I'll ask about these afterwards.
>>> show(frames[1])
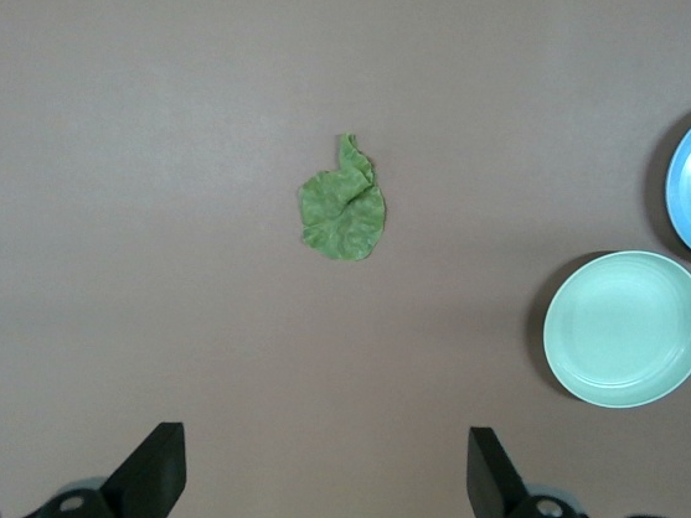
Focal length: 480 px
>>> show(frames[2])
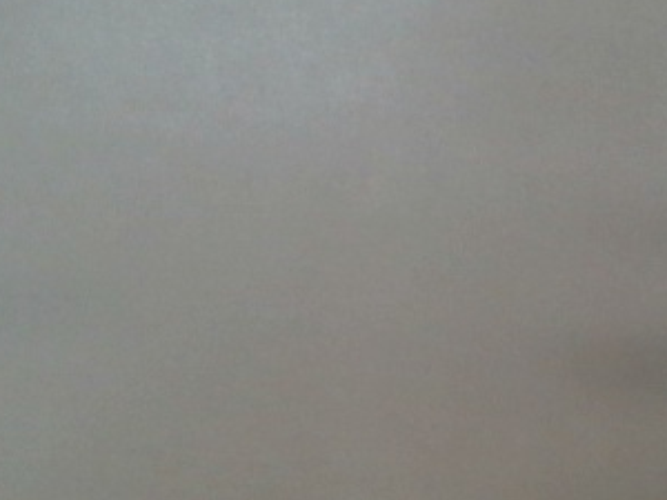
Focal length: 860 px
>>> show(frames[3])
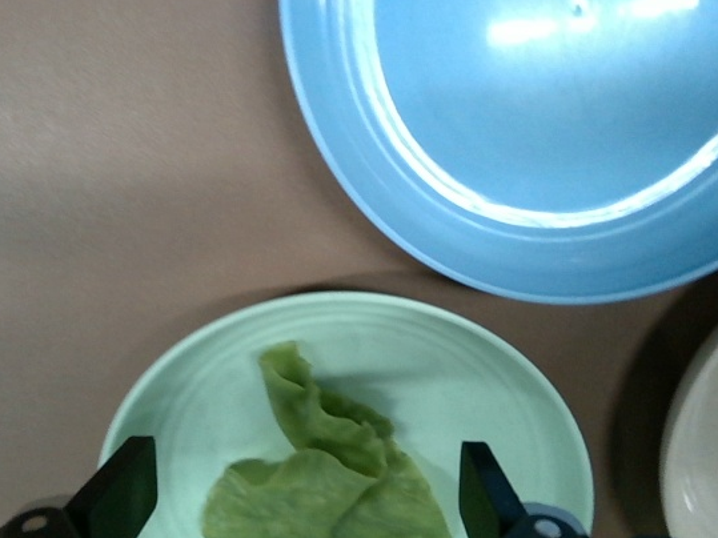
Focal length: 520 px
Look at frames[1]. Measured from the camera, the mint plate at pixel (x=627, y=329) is 58.3 cm away.
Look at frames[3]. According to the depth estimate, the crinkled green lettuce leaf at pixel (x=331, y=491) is 21.3 cm from the camera.
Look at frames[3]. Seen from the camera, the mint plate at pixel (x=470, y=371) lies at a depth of 20.3 cm.
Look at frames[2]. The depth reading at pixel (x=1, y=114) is 65.5 cm.
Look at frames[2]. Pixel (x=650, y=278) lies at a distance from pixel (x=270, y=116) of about 28.7 cm.
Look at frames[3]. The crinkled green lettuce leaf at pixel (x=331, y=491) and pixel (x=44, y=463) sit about 13.1 cm from each other.
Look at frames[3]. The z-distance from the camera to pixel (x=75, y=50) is 17.9 cm.
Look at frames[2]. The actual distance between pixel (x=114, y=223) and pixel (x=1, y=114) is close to 11.0 cm.
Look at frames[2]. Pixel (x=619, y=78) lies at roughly 55.6 cm from the camera.
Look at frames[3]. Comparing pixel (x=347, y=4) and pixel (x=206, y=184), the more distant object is pixel (x=206, y=184).
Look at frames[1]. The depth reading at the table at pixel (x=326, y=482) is 64.6 cm.
